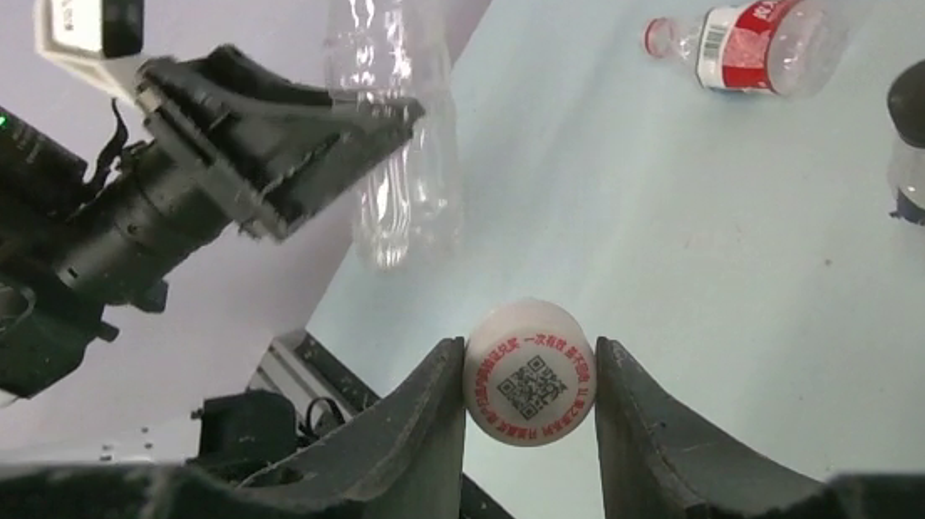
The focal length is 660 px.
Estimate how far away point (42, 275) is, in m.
0.338
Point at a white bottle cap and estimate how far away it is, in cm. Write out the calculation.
Pixel: (532, 365)
Edges: (530, 300), (530, 446)
Span in pixels = 446 - 300 = 146 px
True span ≈ 3.0 cm
Depth = focal length · true span / span in pixels = 660 · 3.0 / 146 = 13.6 cm
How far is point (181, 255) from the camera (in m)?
0.361
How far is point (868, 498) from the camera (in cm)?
3.3
